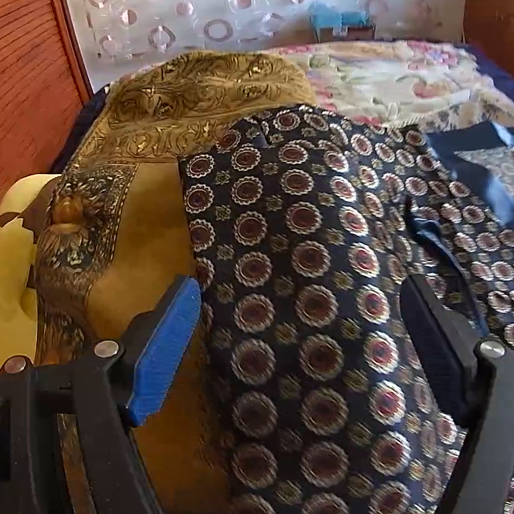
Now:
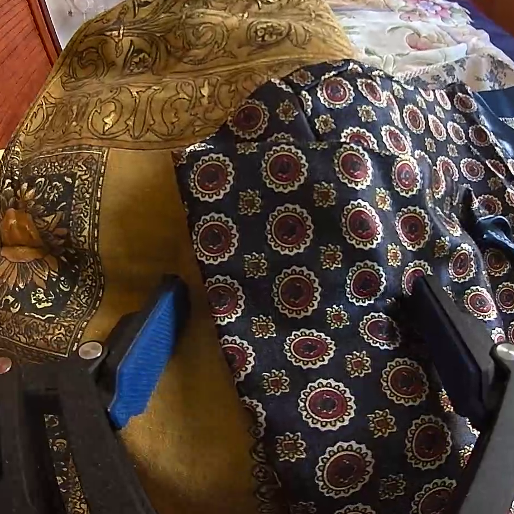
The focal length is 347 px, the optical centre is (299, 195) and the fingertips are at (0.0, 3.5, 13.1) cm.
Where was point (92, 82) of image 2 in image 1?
[131, 124]
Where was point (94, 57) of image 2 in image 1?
[133, 106]
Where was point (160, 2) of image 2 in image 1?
[180, 70]
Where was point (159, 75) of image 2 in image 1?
[177, 119]
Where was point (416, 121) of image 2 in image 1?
[363, 146]
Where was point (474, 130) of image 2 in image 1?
[421, 158]
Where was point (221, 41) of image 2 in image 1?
[220, 97]
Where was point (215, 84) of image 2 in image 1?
[213, 124]
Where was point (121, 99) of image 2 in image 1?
[150, 133]
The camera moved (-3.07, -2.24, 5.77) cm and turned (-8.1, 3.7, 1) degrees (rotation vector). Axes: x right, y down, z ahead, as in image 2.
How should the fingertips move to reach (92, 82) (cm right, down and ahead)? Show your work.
Match in image 1: (131, 124)
Lens distortion: too large to triangulate
Depth ≈ 14.4 cm
Right of the camera ≈ -10.3 cm
Down from the camera ≈ -5.6 cm
Offset = (right, down, depth) - fingertips = (-10.3, -5.6, 14.4) - (0.0, 3.5, 13.1) = (-10.3, -9.1, 1.3) cm
Between the fingers? no
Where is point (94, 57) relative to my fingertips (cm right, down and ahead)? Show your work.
Match in image 1: (133, 106)
Lens distortion: too large to triangulate
Depth ≈ 14.8 cm
Right of the camera ≈ -10.7 cm
Down from the camera ≈ -7.2 cm
Offset = (right, down, depth) - fingertips = (-10.7, -7.2, 14.8) - (0.0, 3.5, 13.1) = (-10.7, -10.7, 1.7) cm
Between the fingers? no
